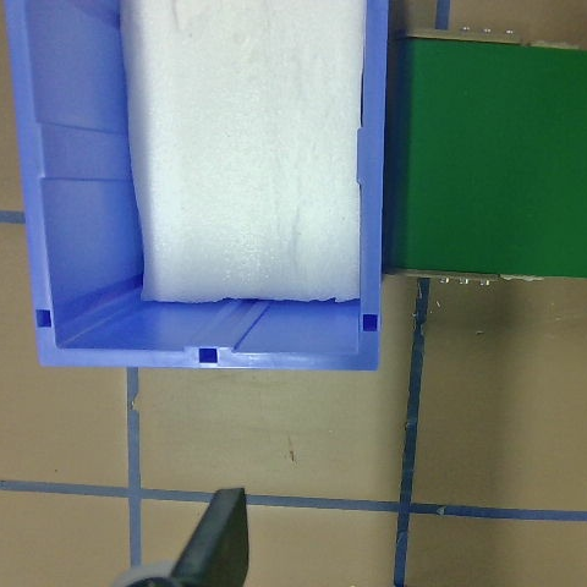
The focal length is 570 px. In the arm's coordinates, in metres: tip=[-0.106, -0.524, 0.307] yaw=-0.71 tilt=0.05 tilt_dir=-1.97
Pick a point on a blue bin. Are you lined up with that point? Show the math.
Blue bin: at (94, 323)
Going straight down, the gripper lands at: (383, 305)
Offset right in the image ≈ -0.193 m
Offset up in the image ≈ 0.010 m, after correcting for the viewing angle (in raw pixels, the point is below the landing spot)
Image right, in the arm's axes = (cos(yaw), sin(yaw)) = (cos(-0.71), sin(-0.71)) = (0.758, -0.652)
Image up, in the arm's axes = (-sin(yaw), cos(yaw)) = (0.652, 0.758)
Move = offset right × image right + offset up × image up = -0.193 × (0.758, -0.652) + 0.010 × (0.652, 0.758) = (-0.140, 0.133) m
Goal = tip + move = (-0.106, -0.524) + (-0.140, 0.133) = (-0.246, -0.391) m
Distance to move = √((-0.140)² + 0.133²) = 0.193 m
Lined up (within 0.02 m)? 0.193 ≥ 0.02, so no
